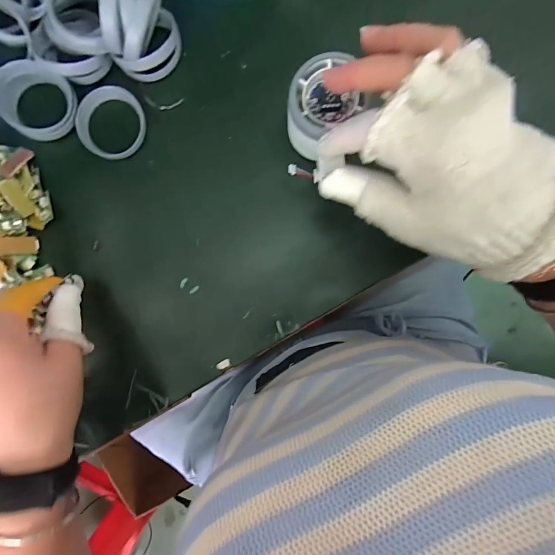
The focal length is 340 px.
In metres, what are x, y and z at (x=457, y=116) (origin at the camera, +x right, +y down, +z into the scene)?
(0.090, -0.080, 0.185)

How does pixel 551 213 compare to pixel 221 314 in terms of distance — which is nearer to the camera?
pixel 551 213

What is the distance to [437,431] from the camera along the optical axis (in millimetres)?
167

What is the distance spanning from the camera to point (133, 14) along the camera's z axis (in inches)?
10.25

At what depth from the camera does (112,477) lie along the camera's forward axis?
76.3 cm

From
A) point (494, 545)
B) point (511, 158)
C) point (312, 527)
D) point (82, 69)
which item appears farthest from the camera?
point (82, 69)

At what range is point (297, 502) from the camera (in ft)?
0.55

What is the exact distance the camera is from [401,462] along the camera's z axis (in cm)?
16.4

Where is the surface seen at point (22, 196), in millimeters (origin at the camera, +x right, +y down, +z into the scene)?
(-224, -70, 290)

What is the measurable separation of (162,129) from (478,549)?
0.35 metres

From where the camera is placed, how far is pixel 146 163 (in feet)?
1.00

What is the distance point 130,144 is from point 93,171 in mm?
41

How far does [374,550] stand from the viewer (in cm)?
14.6

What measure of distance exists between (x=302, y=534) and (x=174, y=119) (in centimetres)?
32.1

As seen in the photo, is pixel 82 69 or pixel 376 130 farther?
pixel 82 69

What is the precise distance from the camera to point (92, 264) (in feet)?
0.98

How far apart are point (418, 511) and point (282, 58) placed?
13.49 inches

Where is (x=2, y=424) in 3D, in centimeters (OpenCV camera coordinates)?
(-17.3, 9.3, 19.7)

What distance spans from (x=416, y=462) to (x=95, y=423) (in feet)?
0.89

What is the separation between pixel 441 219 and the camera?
0.20 metres

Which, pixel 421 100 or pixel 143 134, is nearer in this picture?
pixel 421 100

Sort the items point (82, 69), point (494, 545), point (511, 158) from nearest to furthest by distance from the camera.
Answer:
point (494, 545) < point (511, 158) < point (82, 69)

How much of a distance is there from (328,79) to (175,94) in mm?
155
